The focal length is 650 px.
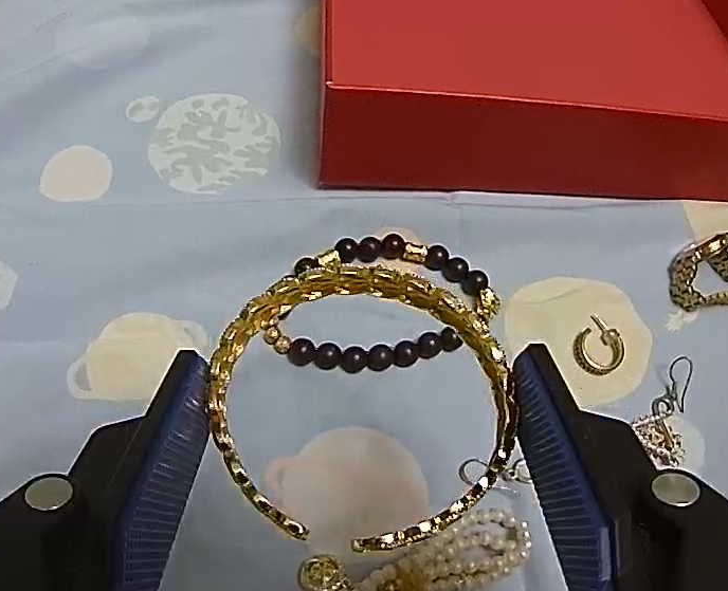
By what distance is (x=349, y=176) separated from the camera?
22.8 centimetres

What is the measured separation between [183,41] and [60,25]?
2.48 inches

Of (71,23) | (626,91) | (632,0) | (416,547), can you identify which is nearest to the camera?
(416,547)

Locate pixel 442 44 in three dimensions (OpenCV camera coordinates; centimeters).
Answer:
(3.7, -11.4, 28.4)

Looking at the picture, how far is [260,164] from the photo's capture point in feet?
0.79

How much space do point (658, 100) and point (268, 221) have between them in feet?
0.64

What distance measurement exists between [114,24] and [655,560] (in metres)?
0.29

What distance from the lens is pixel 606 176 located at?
23.3cm

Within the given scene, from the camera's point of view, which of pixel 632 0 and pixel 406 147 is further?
pixel 632 0

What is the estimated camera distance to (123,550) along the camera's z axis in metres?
0.07

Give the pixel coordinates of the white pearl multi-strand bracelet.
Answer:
[416,571]

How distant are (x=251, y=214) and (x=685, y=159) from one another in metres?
0.16

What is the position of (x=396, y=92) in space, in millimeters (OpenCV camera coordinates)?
(10, -62, 194)

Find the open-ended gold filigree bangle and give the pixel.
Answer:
[363,402]

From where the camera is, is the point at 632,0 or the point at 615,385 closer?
the point at 615,385

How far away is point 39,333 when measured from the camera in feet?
0.64

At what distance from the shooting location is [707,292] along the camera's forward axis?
0.23 meters

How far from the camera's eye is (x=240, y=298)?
0.693 feet

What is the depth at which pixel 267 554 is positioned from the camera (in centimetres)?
17.2
